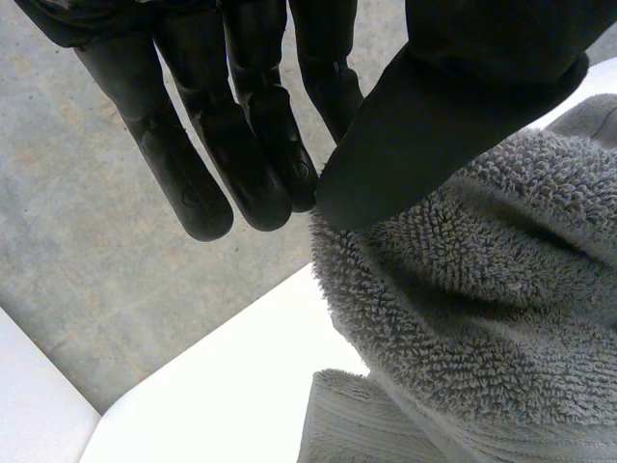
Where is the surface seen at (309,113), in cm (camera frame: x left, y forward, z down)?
(-0.1, 70.3, -22.6)

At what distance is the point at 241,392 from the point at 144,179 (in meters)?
0.395

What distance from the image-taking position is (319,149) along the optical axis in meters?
0.715

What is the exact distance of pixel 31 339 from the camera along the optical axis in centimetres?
62.2

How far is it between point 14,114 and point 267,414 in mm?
594

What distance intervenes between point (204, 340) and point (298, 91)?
0.485 m

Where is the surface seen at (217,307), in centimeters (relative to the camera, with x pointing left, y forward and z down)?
(17.0, 70.0, 13.4)

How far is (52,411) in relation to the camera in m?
0.560

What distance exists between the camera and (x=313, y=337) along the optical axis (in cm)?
49.4

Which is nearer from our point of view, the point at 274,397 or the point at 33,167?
the point at 274,397

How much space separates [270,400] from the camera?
41.2cm

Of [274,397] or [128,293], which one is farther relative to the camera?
[128,293]

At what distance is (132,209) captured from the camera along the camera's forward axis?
0.645m

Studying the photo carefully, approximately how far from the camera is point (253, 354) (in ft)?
1.743

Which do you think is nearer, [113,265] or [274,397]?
[274,397]

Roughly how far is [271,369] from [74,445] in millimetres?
343

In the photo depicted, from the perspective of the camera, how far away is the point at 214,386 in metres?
0.506

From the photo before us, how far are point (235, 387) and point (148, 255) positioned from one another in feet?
1.008

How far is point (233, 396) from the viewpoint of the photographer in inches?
17.89

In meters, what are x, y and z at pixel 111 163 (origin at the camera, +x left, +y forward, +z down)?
(0.331, 0.629, -0.119)

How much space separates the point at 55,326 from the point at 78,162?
279mm
